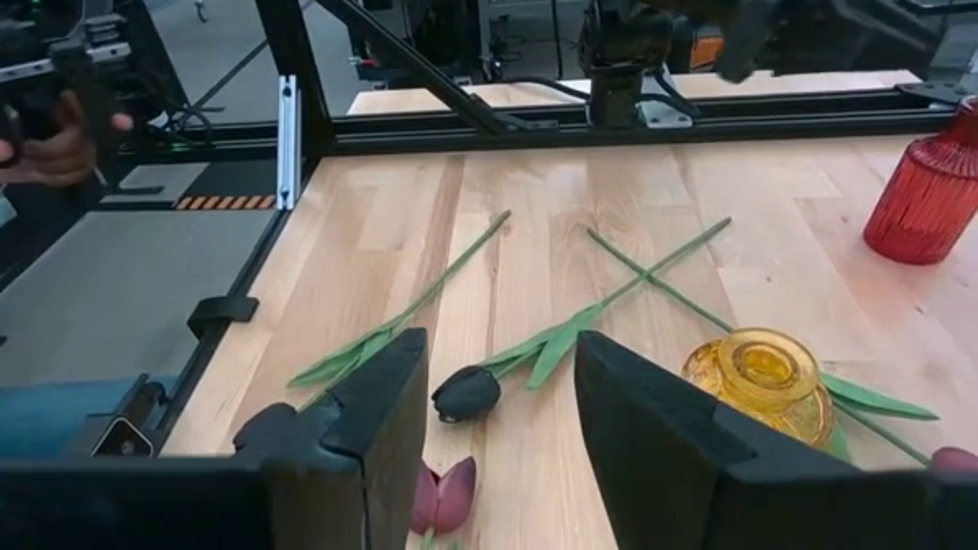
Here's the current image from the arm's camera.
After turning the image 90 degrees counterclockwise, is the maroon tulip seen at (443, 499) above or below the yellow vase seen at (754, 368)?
below

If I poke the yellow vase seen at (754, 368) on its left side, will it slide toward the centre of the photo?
no

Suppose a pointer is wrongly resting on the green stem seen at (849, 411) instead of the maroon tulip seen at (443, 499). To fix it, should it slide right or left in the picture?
left

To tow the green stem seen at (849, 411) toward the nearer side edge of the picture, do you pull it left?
no

